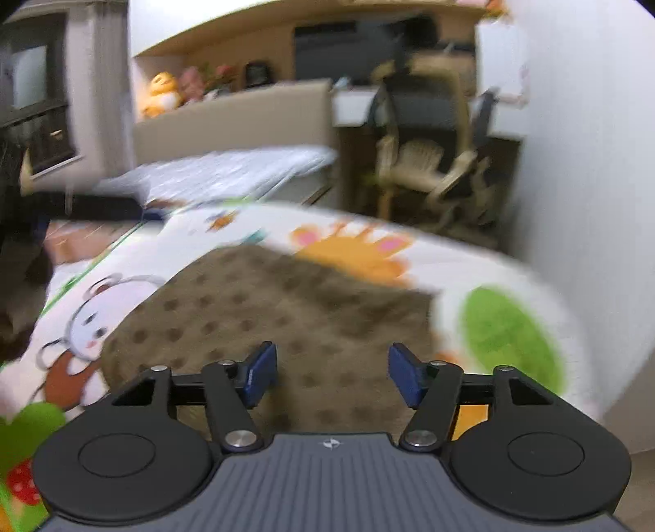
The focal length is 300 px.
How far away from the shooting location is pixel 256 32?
1501 millimetres

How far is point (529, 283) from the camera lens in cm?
36.0

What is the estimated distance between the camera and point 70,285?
0.371m

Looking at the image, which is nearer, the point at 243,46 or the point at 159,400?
the point at 159,400

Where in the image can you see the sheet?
(483, 262)

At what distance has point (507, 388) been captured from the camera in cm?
7.4

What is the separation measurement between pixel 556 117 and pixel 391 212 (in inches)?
42.30

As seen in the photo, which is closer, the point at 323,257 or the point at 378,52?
the point at 323,257

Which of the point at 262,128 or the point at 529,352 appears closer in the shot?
the point at 529,352

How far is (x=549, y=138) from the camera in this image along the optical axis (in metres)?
0.814

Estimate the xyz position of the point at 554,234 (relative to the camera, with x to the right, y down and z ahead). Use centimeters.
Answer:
(74.3, -15.1, 81.8)

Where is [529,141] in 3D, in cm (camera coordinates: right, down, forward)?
(85.4, -59.9, 102.2)

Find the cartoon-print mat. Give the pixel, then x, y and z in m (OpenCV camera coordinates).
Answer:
(409, 250), at (0.104, -0.040, 0.402)

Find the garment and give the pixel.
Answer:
[295, 303]

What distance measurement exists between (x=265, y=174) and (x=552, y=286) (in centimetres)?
100.1

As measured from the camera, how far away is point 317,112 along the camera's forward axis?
1.261 meters

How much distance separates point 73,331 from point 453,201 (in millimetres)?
1174

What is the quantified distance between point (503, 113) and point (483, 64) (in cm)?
28.3

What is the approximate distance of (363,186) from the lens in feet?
5.565

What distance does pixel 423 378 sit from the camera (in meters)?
0.094
